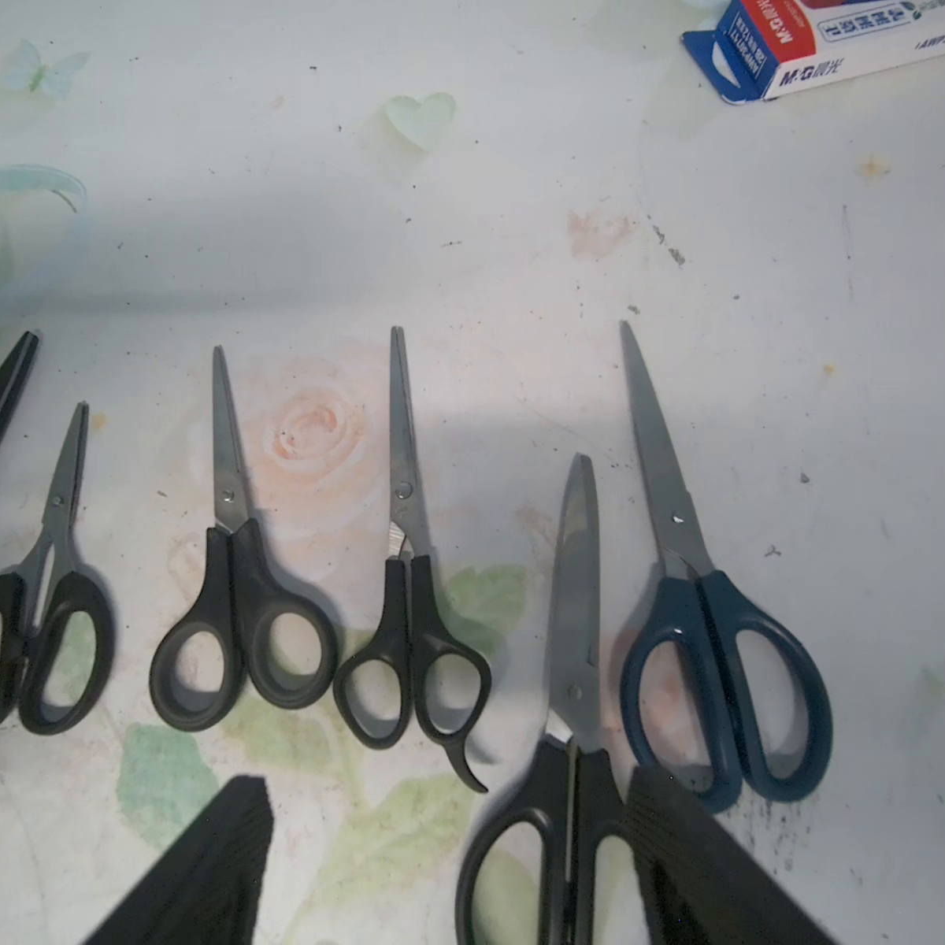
Along the approach axis only, how far from the fingertips to the box seen at (781, 47)? A rough figure will do.
Answer: 10 inches
From the jaws, how far left or right is the box seen at (781, 47)? A rough figure will do.
Answer: Right by 6 inches
